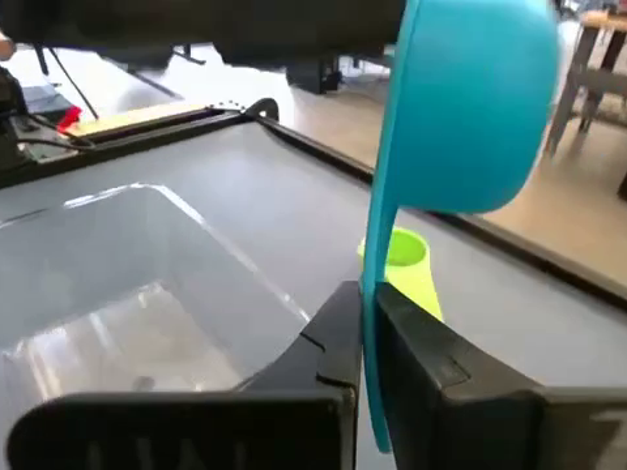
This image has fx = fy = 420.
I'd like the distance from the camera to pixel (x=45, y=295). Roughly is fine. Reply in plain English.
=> The camera sees pixel (x=45, y=295) at a depth of 37 cm.
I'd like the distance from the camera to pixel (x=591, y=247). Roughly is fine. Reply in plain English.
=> The camera sees pixel (x=591, y=247) at a depth of 198 cm.
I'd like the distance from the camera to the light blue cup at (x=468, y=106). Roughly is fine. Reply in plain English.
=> The camera sees the light blue cup at (x=468, y=106) at a depth of 9 cm.
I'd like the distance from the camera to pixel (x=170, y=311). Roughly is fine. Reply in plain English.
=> The camera sees pixel (x=170, y=311) at a depth of 40 cm.
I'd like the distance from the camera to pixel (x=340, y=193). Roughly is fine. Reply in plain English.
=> The camera sees pixel (x=340, y=193) at a depth of 58 cm.
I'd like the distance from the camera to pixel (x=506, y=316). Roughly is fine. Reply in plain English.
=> The camera sees pixel (x=506, y=316) at a depth of 39 cm.
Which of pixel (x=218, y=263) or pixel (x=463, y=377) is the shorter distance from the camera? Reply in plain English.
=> Measured from the camera, the closer of pixel (x=218, y=263) and pixel (x=463, y=377) is pixel (x=463, y=377).
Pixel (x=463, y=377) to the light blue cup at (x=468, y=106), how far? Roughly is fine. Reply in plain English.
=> A straight line from pixel (x=463, y=377) to the light blue cup at (x=468, y=106) would be 6 cm long.
